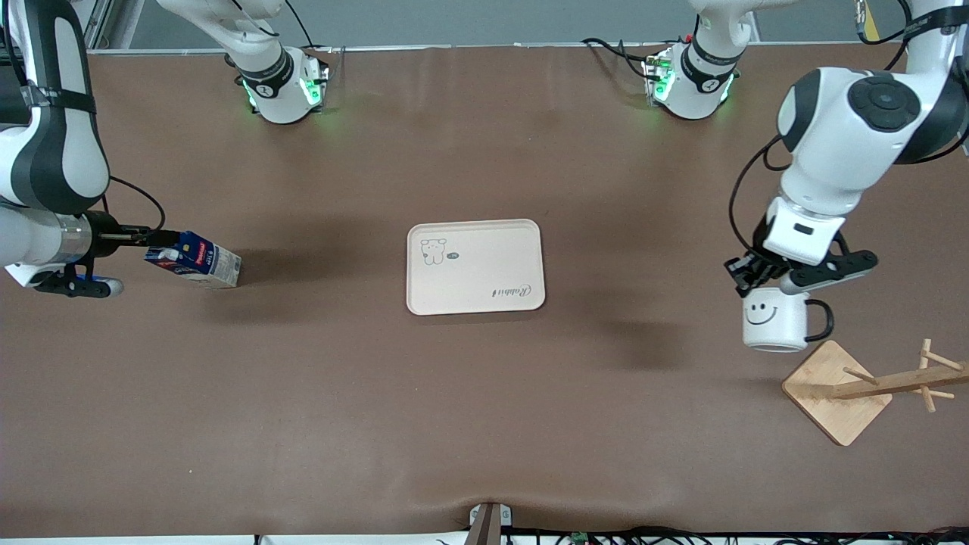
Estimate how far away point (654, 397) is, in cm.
102.5
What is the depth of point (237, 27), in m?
1.044
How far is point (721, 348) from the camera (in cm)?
106.1
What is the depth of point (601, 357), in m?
1.058
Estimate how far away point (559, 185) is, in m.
1.207
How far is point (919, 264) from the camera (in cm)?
112.1
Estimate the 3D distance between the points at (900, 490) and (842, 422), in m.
0.151
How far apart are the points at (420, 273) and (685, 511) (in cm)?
71.9
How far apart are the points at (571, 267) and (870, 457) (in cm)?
68.9
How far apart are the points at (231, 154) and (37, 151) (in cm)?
72.7
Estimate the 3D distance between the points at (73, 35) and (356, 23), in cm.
211.2
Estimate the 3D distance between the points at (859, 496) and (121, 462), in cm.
144.6
